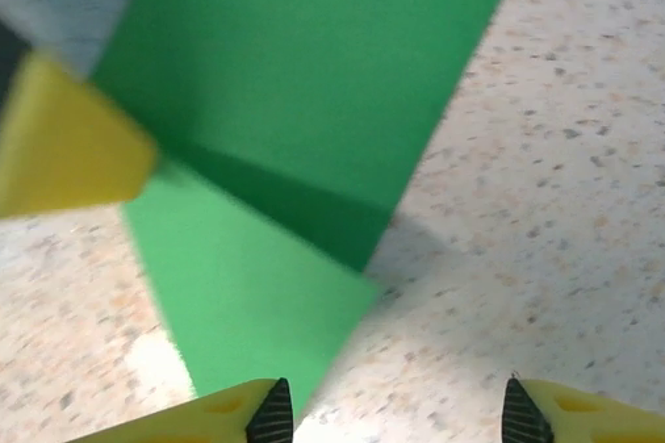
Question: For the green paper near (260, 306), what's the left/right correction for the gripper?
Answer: 4.0 cm to the left

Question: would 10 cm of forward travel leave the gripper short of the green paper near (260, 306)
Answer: No

